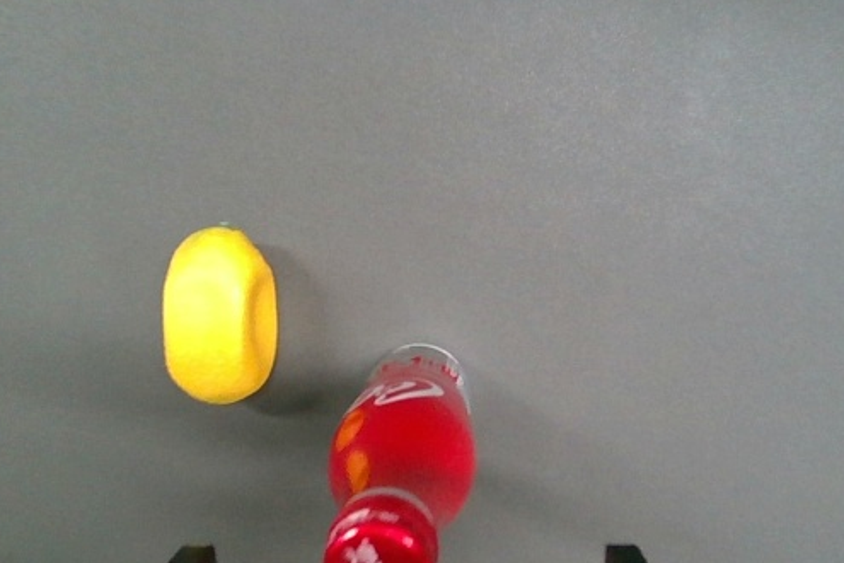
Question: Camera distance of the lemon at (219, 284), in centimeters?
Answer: about 27 centimeters

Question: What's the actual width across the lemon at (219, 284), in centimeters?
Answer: about 5 centimeters

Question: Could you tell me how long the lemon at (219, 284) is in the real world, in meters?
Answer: about 0.08 meters

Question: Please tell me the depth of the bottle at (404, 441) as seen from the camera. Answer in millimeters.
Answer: about 192 millimeters

